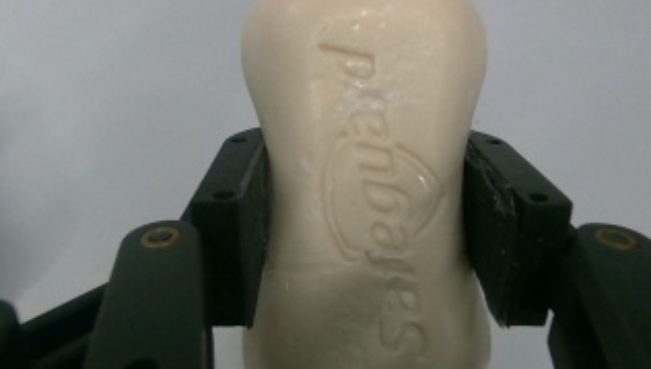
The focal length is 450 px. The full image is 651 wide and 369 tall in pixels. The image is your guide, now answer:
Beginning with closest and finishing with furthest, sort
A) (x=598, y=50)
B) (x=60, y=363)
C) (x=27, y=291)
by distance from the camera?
(x=60, y=363), (x=27, y=291), (x=598, y=50)

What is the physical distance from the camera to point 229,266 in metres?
0.07

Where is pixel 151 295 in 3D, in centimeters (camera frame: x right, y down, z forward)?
(-2.3, 1.5, 5.9)

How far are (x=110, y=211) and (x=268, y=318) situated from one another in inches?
4.90

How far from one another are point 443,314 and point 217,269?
3.9 cm

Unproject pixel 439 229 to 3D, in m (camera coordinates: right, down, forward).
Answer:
(0.020, 0.008, 0.077)

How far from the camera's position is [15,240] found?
0.577 ft

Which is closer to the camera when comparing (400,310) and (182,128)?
(400,310)

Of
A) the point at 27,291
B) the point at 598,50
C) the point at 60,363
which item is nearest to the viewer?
the point at 60,363

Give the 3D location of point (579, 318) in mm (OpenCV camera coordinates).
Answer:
(38, 20, 67)

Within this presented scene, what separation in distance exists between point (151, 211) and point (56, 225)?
37 mm

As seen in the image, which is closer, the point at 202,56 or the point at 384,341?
the point at 384,341

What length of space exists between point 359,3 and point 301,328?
0.06 meters

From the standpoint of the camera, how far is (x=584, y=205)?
186mm

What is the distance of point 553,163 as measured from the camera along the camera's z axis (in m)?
0.19

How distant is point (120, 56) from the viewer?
18.9cm

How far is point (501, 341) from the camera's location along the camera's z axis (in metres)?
0.18

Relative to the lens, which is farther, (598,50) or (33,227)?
(598,50)

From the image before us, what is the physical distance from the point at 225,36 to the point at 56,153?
3.31 inches

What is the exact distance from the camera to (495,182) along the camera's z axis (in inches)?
3.09

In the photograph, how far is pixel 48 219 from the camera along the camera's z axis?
0.582ft

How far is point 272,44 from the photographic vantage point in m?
0.08

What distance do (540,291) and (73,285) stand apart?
0.550 ft
